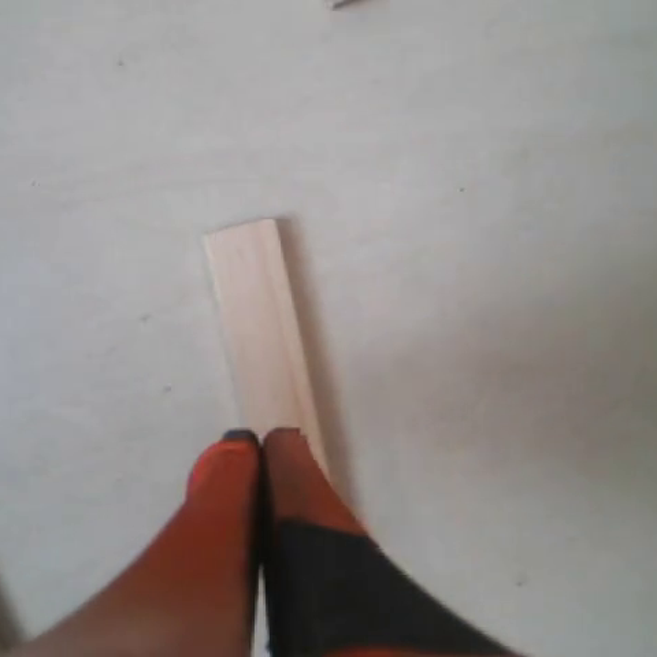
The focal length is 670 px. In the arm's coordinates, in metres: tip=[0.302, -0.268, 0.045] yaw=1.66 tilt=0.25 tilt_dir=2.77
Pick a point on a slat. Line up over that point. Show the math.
Slat: at (253, 293)
Going straight down, the gripper lands at: (241, 401)
Offset right in the picture ≈ 0.003 m
Offset up in the picture ≈ 0.027 m
Picture right, in the arm's axes = (cos(yaw), sin(yaw)) = (cos(1.66), sin(1.66)) = (-0.089, 0.996)
Picture up, in the arm's axes = (-sin(yaw), cos(yaw)) = (-0.996, -0.089)
Move = offset right × picture right + offset up × picture up = 0.003 × (-0.089, 0.996) + 0.027 × (-0.996, -0.089) = (-0.027, 0.001) m
Goal = tip + move = (0.302, -0.268) + (-0.027, 0.001) = (0.275, -0.267) m
Length of the move = √((-0.027)² + 0.001²) = 0.027 m
Lined up already (within 0.02 m)? 0.027 ≥ 0.02, so no
